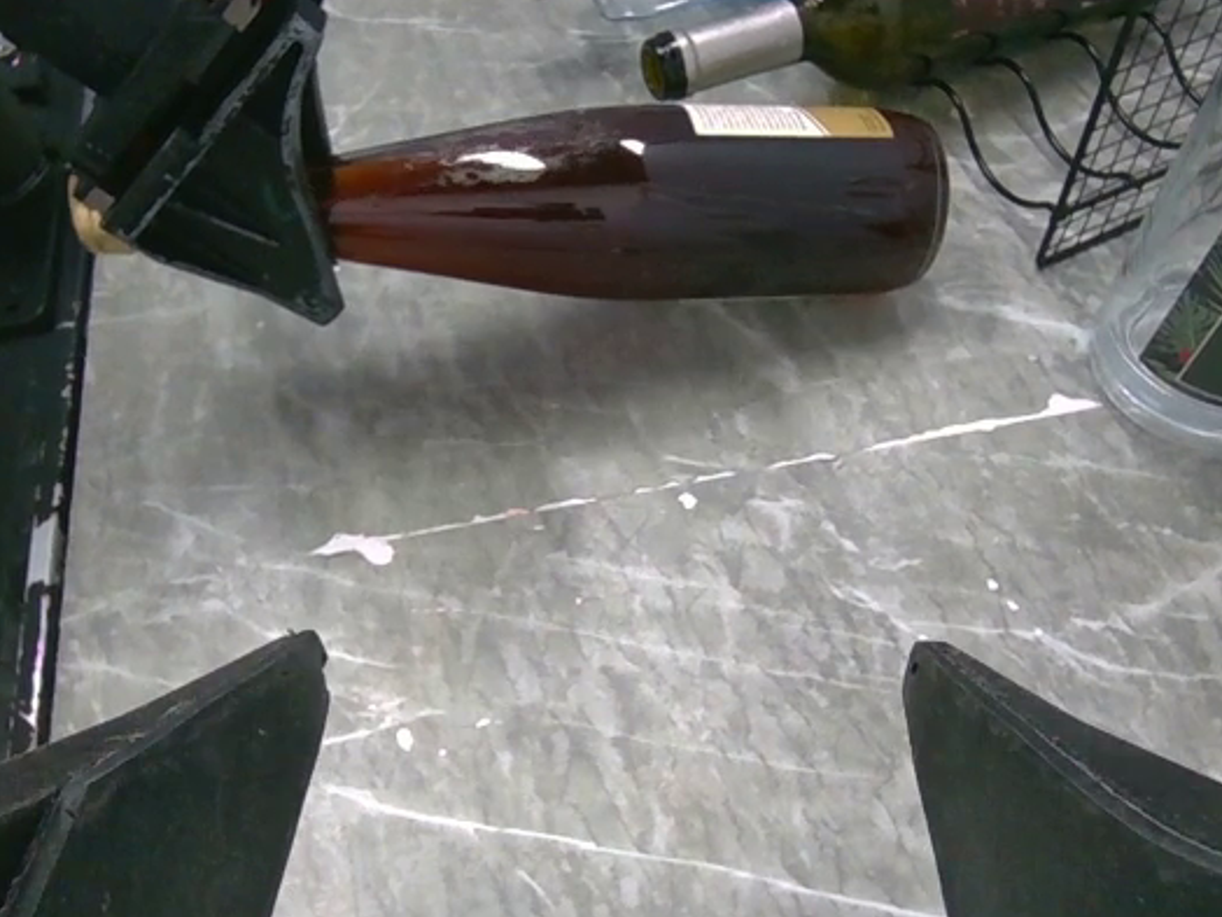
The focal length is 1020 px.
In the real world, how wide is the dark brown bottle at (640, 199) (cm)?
6.9

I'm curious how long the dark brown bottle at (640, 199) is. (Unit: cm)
23.8

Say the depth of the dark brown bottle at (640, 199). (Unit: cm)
37.1

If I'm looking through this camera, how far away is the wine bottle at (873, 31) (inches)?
17.7

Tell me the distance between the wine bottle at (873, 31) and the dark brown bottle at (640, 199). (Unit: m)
0.165

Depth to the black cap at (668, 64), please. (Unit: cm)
43.6

